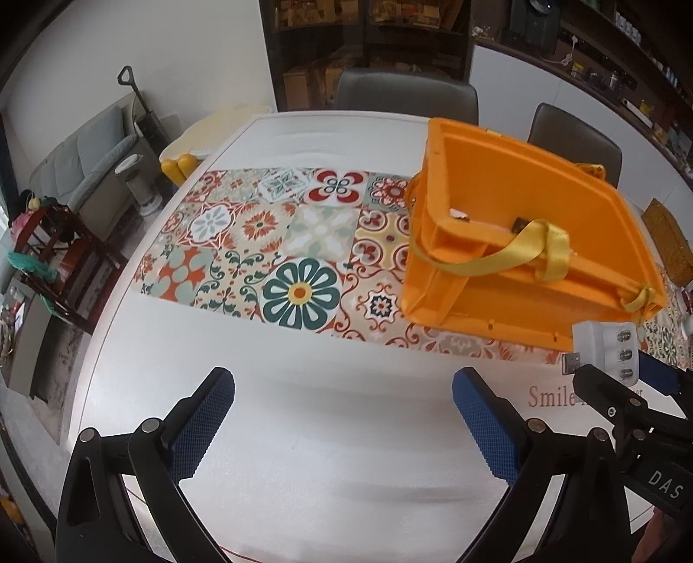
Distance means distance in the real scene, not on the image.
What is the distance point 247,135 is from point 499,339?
0.655m

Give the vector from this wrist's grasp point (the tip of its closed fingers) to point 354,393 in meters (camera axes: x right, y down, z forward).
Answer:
(0.011, 0.060, 0.112)

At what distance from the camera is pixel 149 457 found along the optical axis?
1.95 inches

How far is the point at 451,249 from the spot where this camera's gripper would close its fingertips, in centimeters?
10.5

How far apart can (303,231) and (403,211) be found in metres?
0.144

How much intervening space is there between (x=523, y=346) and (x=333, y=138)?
0.503m

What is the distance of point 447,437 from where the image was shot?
0.701 feet

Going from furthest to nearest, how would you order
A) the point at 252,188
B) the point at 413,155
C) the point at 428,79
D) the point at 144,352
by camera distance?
the point at 428,79
the point at 413,155
the point at 252,188
the point at 144,352

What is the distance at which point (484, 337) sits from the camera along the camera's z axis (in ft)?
0.858

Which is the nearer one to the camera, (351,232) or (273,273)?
(273,273)

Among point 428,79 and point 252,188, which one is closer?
point 252,188

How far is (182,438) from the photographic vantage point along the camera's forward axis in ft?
0.208

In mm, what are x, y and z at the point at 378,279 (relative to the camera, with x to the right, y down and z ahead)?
(40, -18, 305)

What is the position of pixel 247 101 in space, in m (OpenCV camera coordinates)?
(-0.597, -1.196, 1.250)

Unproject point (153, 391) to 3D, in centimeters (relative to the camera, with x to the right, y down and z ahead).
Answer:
(-22.5, 11.4, 24.2)

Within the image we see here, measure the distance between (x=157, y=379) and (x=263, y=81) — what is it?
1.623 meters

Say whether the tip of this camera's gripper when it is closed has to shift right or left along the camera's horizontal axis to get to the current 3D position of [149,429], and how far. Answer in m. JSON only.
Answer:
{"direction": "left", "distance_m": 0.062}

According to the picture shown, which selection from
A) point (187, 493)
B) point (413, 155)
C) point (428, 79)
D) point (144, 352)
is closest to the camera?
point (187, 493)

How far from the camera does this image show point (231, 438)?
0.220m

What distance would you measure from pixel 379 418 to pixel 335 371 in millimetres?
63

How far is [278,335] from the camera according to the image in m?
0.275

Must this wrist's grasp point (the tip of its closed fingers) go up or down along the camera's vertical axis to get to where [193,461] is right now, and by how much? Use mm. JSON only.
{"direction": "down", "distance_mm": 21}

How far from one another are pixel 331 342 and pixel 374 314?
5.4cm

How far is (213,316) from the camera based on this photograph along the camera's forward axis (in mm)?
290

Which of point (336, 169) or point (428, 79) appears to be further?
point (428, 79)

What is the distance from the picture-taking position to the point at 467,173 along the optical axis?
0.274 metres

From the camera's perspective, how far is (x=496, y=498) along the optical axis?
173 mm
